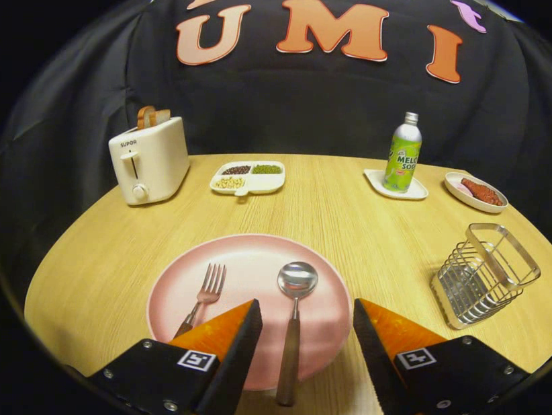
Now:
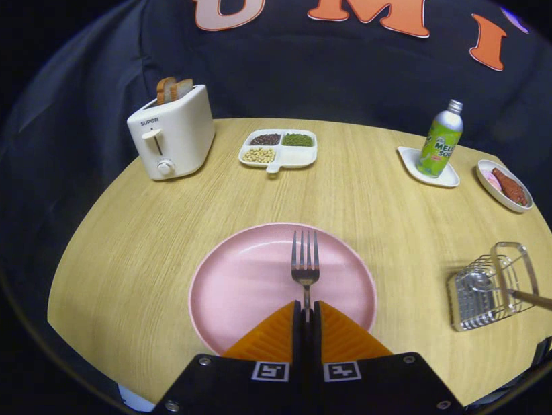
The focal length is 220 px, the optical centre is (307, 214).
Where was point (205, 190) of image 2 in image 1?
[176, 213]
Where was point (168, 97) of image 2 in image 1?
[147, 124]
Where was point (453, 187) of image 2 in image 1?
[422, 199]
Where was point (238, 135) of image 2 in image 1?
[211, 168]
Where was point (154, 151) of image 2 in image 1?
[130, 173]
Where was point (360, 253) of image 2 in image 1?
[329, 259]
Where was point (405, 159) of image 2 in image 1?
[372, 180]
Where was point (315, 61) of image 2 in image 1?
[282, 97]
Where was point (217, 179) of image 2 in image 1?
[189, 205]
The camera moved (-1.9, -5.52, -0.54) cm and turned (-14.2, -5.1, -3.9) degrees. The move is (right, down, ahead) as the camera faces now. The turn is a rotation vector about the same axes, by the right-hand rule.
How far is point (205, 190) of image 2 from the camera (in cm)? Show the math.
Match in image 1: (176, 213)
Lens distortion: too large to triangulate
Depth by eye ≈ 35.6 cm
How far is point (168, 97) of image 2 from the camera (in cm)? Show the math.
Match in image 1: (147, 124)
Lens distortion: too large to triangulate
Depth by eye ≈ 29.4 cm
